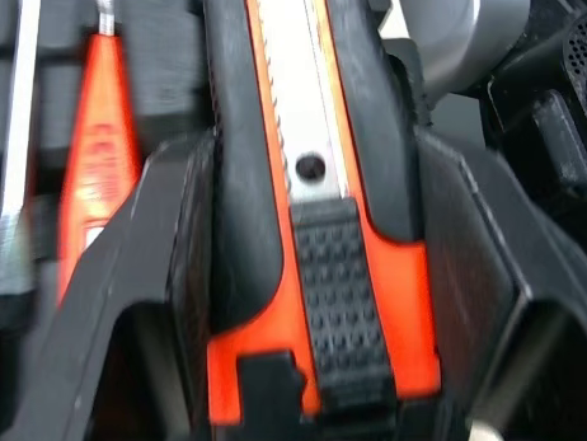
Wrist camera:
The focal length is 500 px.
Prompt: Please tell me the depth of the ribbed black slider at (329, 290) as seen from the camera.
A. 2 inches B. 3 inches
Response: B. 3 inches

Prompt: How far is the utility knife at (297, 111) from where the picture was taken?
A. 4 inches B. 2 inches
Response: A. 4 inches

